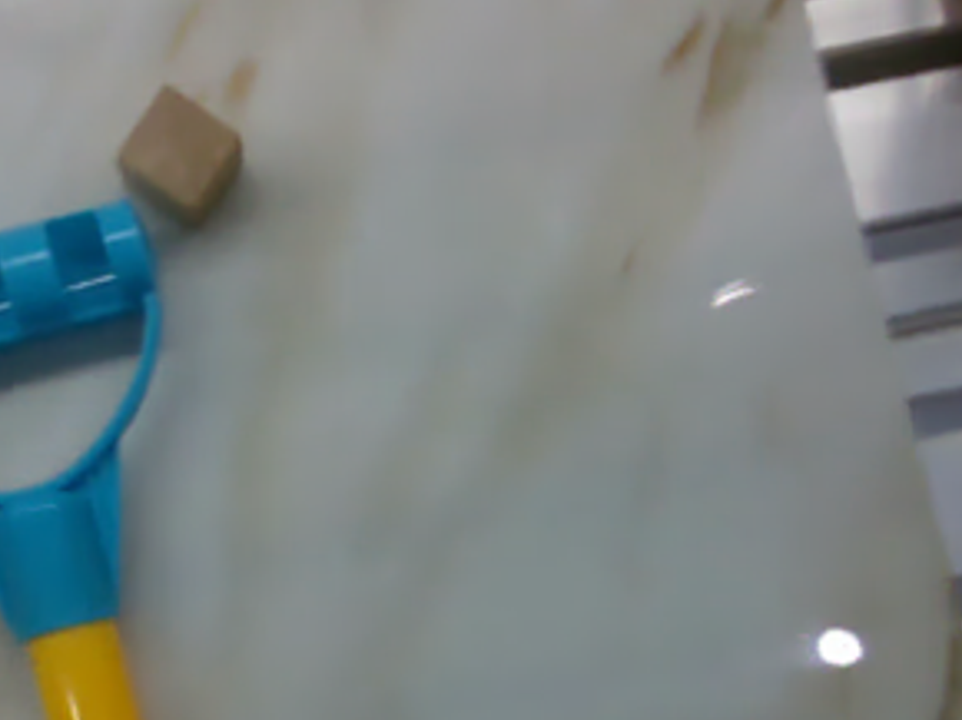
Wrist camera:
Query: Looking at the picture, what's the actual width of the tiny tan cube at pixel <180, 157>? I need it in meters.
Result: 0.022 m
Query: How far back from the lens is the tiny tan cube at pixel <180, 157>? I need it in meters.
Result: 0.312 m
